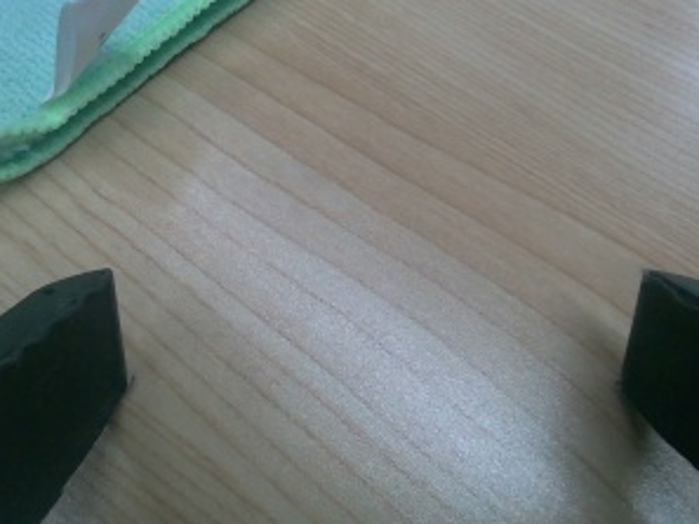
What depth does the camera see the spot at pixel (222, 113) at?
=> Its depth is about 4.9 inches.
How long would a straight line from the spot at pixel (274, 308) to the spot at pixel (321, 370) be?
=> Roughly 0.6 inches in a straight line.
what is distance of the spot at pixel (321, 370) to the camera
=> The camera is 3.9 inches from the spot at pixel (321, 370).
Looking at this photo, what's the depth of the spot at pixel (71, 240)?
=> I'd say 4.2 inches.
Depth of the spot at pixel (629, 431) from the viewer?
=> Maybe 3.8 inches.
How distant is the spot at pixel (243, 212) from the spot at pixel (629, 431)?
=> 3.4 inches or so.
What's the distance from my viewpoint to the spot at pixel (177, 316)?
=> Around 4.0 inches.
